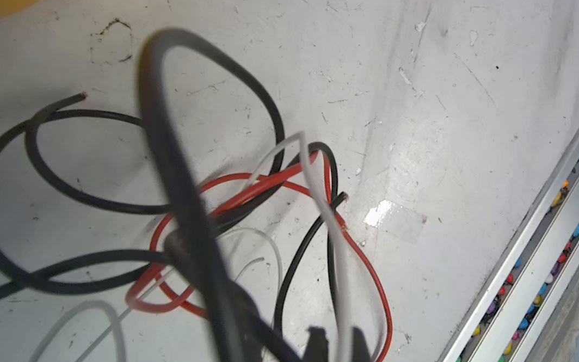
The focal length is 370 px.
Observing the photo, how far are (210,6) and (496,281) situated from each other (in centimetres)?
25.2

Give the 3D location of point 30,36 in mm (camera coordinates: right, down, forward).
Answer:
(-125, -67, 193)

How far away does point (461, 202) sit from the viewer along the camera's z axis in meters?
0.24

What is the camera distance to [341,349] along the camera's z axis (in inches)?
3.44

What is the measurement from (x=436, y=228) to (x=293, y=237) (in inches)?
3.76

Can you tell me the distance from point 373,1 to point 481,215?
153 mm

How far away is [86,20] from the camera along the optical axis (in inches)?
7.71

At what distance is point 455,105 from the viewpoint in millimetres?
231

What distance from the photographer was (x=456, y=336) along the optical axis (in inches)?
9.86

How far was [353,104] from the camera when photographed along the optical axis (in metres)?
0.22

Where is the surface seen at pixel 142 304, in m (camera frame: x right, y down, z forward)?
(-0.075, 0.059, 0.213)

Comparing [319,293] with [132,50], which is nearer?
[132,50]

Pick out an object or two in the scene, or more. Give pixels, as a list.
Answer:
- red cable (385, 306)
- white cable (341, 272)

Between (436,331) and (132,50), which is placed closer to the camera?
(132,50)

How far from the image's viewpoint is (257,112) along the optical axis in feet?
0.70

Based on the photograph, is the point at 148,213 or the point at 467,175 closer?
the point at 148,213

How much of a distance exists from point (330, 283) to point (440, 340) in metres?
0.09

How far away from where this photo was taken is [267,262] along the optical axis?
221mm
